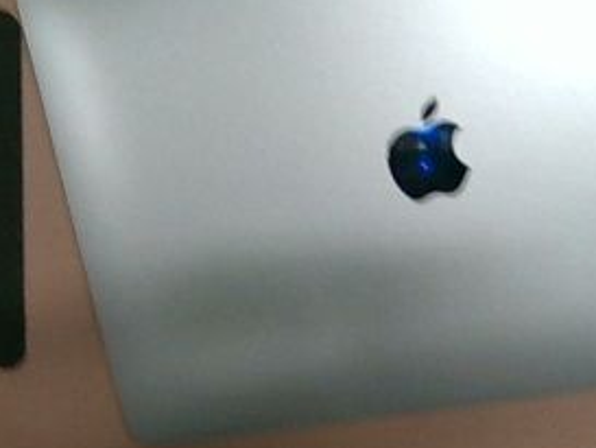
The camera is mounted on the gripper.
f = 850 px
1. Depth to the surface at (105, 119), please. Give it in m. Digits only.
0.359
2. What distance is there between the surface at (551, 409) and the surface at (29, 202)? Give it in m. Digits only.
0.244
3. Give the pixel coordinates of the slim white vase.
not found
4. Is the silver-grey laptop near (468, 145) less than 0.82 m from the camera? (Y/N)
Y
